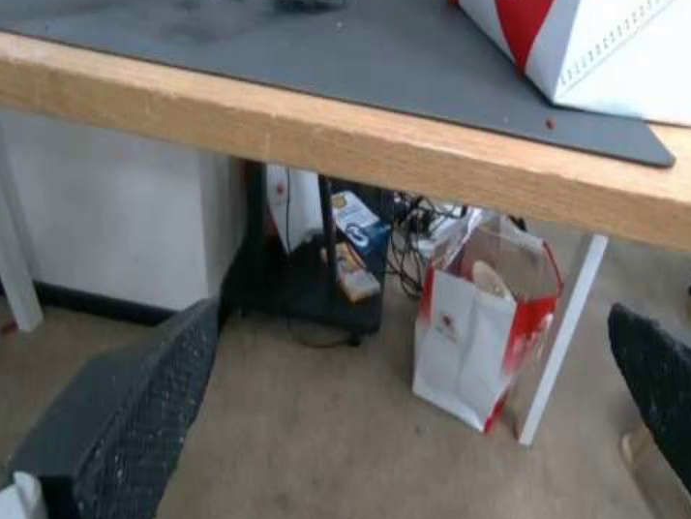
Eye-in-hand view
- Report the depth difference of the spot at pixel 604,456 with respect to the spot at pixel 556,339. [inches]
- about 6.2 inches
- Straight-line distance, the spot at pixel 604,456 to the spot at pixel 414,504? [inches]
- about 20.4 inches
- 30 inches — is the spot at pixel 255,193 closer than that to the camera? Reply YES or NO.
- NO
